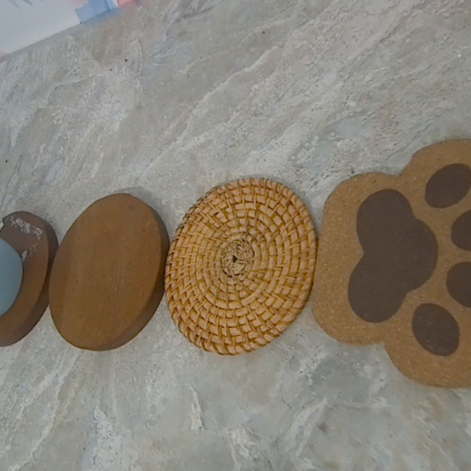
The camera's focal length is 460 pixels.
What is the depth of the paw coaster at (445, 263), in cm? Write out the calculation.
Real size ≈ 11.8 cm
Opposite edges: (432, 386), (465, 139)
Size in the image = √((465 - 432)² + (386 - 139)²) = 249 px
Depth = focal length × real size / size in the image = 460 × 11.8 / 249 = 21.8 cm
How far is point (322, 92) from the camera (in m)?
0.298
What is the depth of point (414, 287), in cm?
23.1
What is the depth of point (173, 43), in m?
0.384
